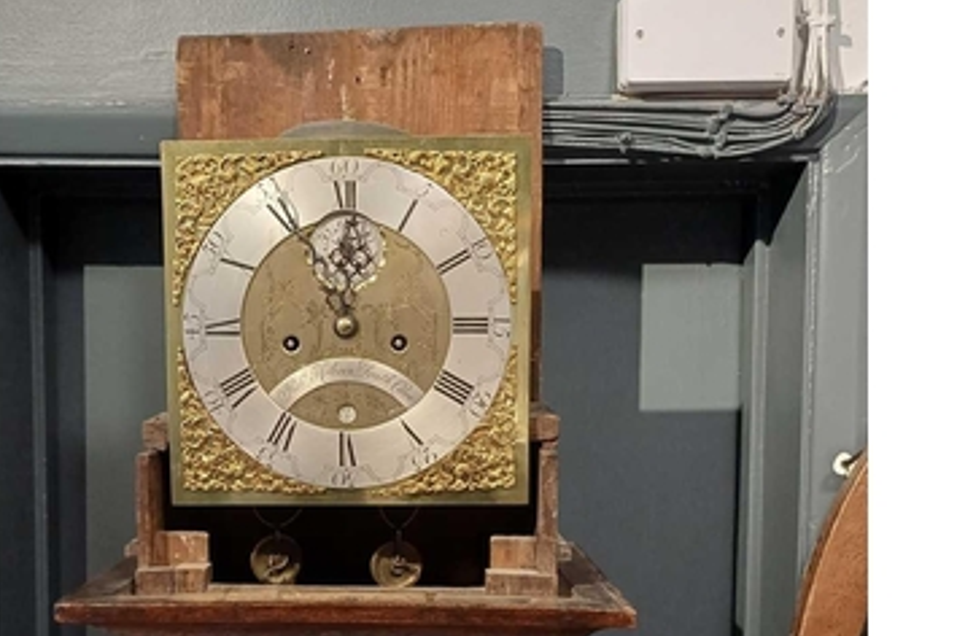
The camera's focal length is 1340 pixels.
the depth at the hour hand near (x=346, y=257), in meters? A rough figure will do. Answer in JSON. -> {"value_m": 1.08}
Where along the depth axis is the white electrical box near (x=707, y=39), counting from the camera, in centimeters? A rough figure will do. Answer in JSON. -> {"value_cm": 131}
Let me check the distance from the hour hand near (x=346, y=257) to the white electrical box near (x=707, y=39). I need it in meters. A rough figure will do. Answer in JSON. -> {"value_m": 0.48}
